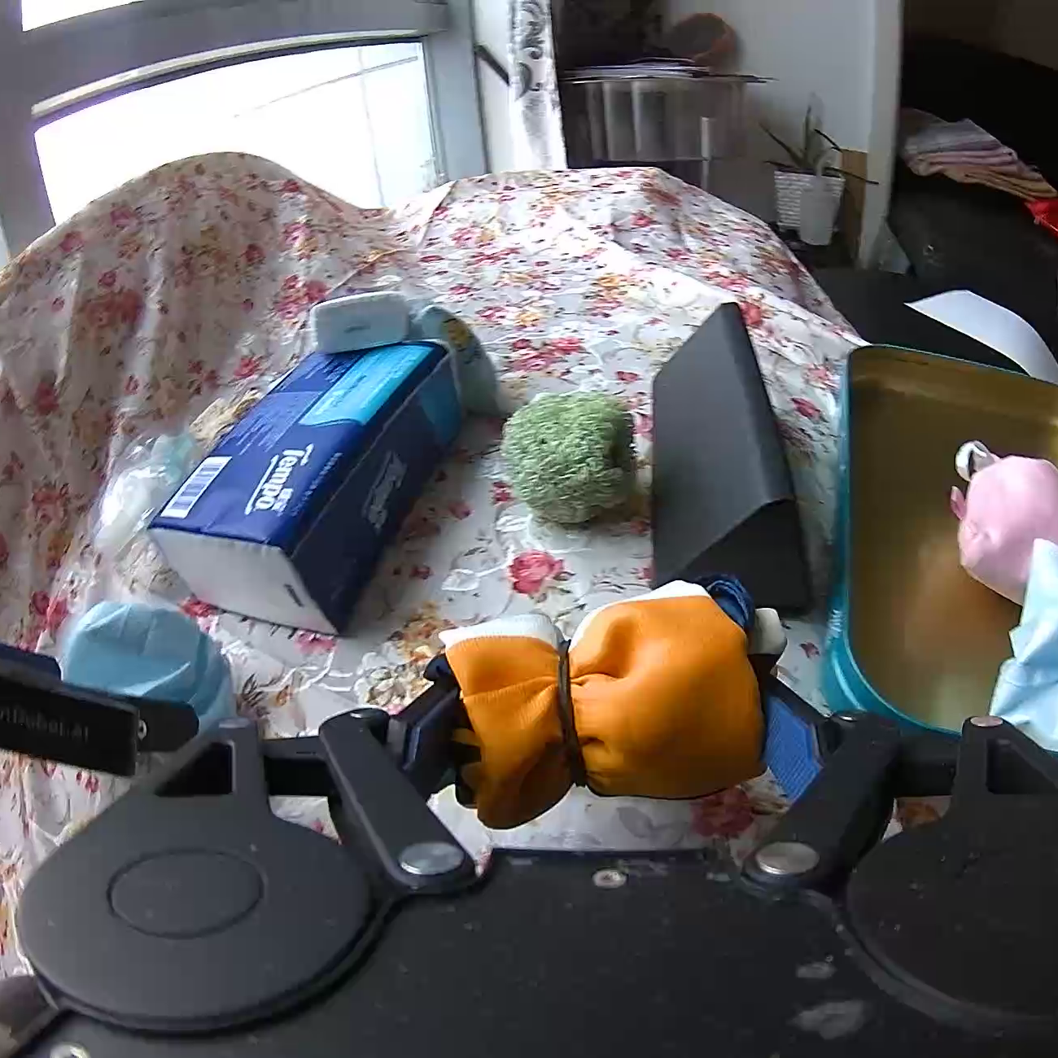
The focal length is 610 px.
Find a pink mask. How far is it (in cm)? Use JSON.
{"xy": [1021, 513], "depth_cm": 22.0}
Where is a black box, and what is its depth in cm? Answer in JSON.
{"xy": [720, 473], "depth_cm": 22.3}
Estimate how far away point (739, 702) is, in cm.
12.2
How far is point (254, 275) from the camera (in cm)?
43.0
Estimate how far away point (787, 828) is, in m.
0.067
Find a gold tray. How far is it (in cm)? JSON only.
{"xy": [907, 505], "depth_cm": 29.7}
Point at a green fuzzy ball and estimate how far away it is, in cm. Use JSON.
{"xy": [574, 469], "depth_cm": 23.9}
